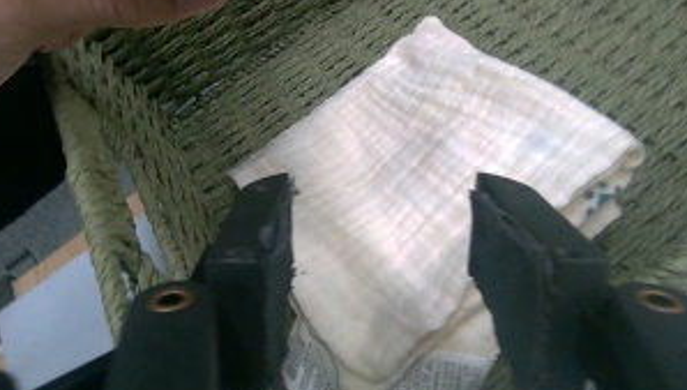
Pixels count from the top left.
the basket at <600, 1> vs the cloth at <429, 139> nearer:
The cloth.
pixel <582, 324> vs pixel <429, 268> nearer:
Pixel <582, 324>.
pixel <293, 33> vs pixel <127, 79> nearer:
Pixel <127, 79>.
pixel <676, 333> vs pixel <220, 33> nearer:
Pixel <676, 333>.
